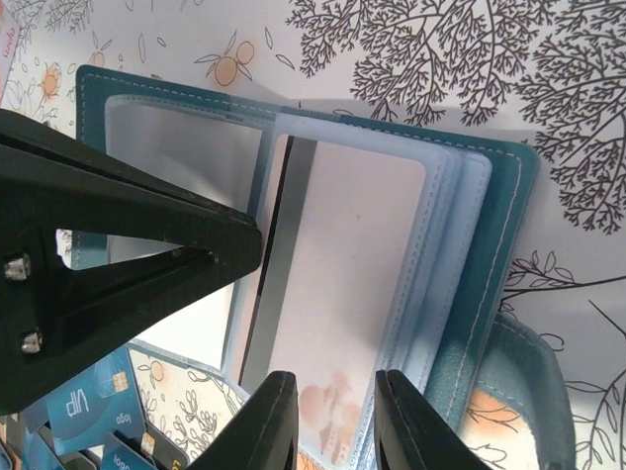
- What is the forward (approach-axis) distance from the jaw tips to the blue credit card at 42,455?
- 9.2 centimetres
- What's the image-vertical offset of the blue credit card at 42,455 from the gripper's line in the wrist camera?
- down 14.7 centimetres
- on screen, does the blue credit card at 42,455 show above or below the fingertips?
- below
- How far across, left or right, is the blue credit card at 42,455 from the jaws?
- left 17.5 centimetres
